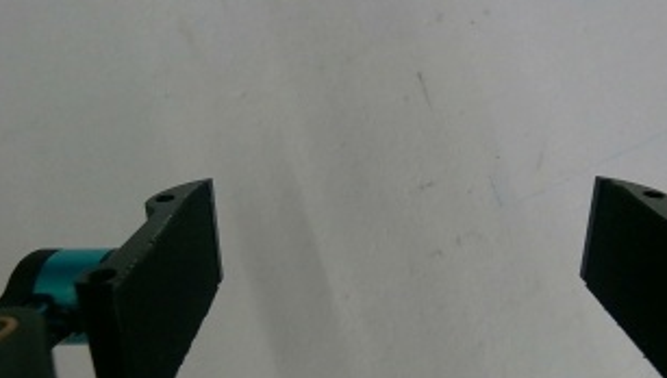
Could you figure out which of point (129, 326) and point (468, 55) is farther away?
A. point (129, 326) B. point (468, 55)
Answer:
B
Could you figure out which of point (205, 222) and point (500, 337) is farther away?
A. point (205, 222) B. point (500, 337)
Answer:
B
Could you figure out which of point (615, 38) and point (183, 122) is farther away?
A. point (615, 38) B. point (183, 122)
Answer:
A
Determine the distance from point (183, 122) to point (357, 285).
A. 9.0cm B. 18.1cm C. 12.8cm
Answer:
A
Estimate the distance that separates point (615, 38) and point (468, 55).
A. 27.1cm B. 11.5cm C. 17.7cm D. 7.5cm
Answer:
D
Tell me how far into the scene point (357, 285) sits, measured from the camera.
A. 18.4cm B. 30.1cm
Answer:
A
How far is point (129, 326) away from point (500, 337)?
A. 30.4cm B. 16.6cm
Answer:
B
